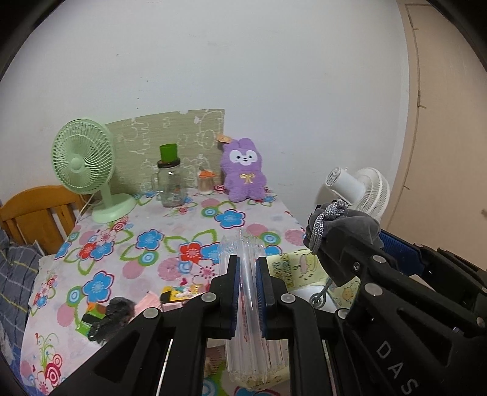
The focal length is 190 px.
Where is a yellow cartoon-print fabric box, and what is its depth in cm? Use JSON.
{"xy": [300, 268], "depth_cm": 26.5}
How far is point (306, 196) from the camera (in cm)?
83.6
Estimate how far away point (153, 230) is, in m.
0.442
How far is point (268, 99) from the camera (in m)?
0.579
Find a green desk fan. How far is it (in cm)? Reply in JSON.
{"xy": [93, 149], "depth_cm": 32.4}
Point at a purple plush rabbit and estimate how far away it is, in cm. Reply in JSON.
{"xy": [246, 180], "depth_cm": 56.5}
